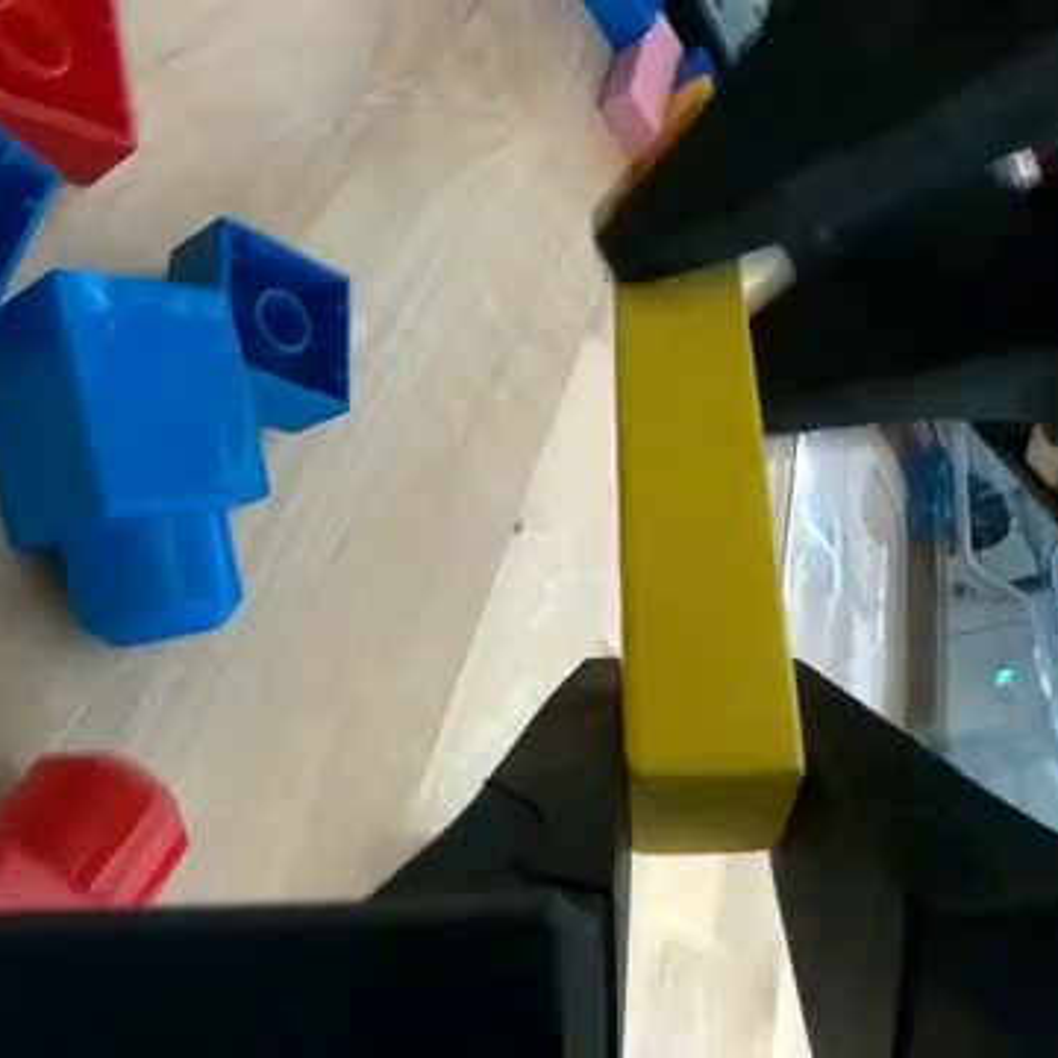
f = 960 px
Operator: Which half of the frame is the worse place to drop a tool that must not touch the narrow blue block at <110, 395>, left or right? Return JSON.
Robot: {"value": "left"}
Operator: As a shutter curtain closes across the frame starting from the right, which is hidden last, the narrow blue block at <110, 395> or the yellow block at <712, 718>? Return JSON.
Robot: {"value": "the narrow blue block"}
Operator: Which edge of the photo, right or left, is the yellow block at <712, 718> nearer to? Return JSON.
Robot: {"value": "right"}
